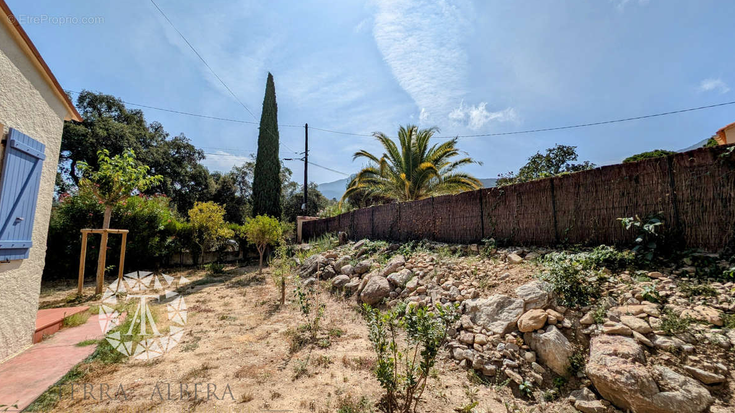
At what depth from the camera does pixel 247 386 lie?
8.63ft

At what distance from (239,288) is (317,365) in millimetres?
4934

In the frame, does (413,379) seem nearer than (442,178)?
Yes

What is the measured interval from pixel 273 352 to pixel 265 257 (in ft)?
31.6

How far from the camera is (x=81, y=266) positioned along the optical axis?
18.6 feet

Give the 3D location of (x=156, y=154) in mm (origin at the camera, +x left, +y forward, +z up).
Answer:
(12518, 16040, 3093)

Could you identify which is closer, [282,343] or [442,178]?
[282,343]

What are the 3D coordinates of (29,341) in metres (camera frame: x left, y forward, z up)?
(3.86, 3.09, -1.55)

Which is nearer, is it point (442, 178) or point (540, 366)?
point (540, 366)

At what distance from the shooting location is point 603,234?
13.4 feet

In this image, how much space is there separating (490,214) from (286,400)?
4.92 metres

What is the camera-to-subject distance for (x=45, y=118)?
322cm

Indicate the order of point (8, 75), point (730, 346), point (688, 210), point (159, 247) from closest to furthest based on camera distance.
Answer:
point (730, 346)
point (8, 75)
point (688, 210)
point (159, 247)

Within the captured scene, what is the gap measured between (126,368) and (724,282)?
6.35 metres

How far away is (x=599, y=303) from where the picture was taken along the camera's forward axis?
9.63 ft

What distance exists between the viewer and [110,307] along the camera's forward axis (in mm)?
4889

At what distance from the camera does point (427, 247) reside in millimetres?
6485

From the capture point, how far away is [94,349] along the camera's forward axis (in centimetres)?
317

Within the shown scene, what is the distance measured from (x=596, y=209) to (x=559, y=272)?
5.48 ft

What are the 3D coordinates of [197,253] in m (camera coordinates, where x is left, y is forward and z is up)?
(6.51, 10.34, -1.80)

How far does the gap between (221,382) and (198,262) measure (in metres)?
9.35

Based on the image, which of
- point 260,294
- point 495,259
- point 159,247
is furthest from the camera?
point 159,247

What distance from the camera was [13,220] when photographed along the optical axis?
106 inches
